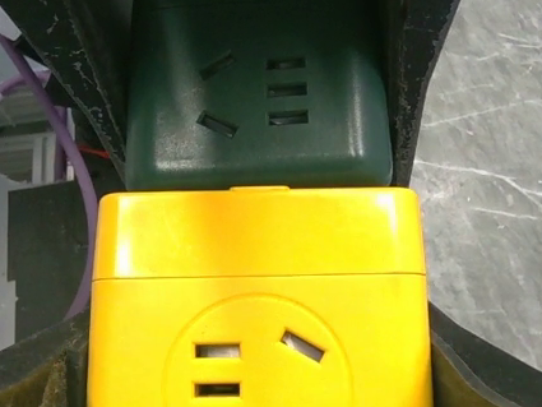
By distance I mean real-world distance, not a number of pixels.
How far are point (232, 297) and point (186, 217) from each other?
17 mm

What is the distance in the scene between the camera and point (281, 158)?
112 millimetres

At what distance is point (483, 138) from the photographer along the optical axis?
16.31 inches

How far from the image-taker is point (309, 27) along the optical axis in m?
0.120

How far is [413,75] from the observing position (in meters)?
0.119

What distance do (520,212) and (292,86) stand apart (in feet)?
1.067

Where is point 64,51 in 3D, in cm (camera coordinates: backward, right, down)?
(-11.6, -4.2, -3.1)

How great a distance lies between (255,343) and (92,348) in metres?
0.027

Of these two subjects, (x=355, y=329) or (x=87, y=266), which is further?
(x=87, y=266)

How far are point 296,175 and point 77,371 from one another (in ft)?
0.178

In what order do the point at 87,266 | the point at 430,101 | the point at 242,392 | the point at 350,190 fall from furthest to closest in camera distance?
1. the point at 430,101
2. the point at 87,266
3. the point at 350,190
4. the point at 242,392

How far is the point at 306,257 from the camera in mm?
95

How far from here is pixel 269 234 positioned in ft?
0.318

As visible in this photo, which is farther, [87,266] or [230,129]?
[87,266]

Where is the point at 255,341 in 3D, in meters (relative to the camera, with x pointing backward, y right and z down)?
(-0.094, -0.003, 0.024)

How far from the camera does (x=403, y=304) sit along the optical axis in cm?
9.1

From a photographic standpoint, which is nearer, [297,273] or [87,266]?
[297,273]

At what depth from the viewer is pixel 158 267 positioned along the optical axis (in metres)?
0.096

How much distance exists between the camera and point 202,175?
0.113 m

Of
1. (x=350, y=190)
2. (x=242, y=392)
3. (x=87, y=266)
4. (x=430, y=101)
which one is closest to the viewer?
(x=242, y=392)

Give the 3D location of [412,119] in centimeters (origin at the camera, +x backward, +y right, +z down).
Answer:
(-12.8, 3.3, -1.9)

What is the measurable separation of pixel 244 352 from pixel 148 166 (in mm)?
44
